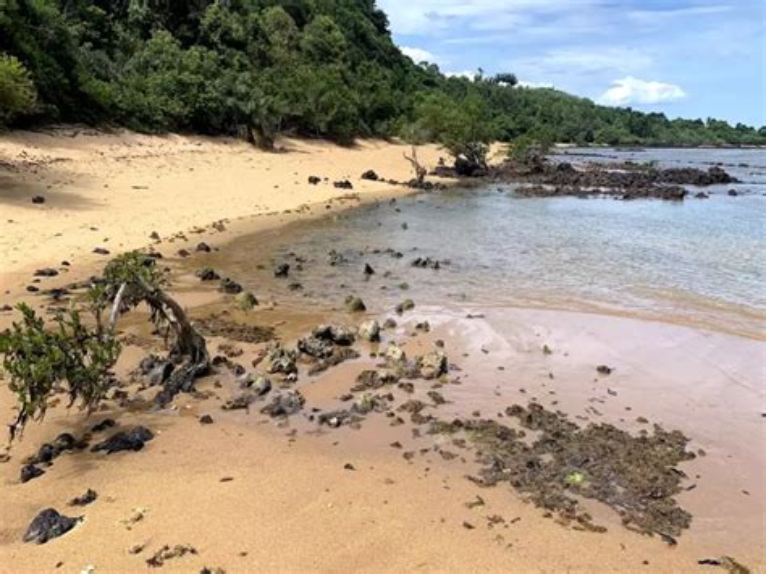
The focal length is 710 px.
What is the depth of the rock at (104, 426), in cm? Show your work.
Edge pixels: (90, 429), (115, 421)
Physical size ≈ 31.1 cm
Size in pixels = √((115 − 90)² + (429 − 421)²) = 26 px
Depth = focal length × physical size / size in pixels = 710 × 31.1 / 26 = 849.3 cm
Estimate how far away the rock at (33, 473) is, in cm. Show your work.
Edge pixels: (19, 479), (42, 468)
Physical size ≈ 25.7 cm
Size in pixels = √((42 − 19)² + (479 − 468)²) = 25 px
Depth = focal length × physical size / size in pixels = 710 × 25.7 / 25 = 729.9 cm
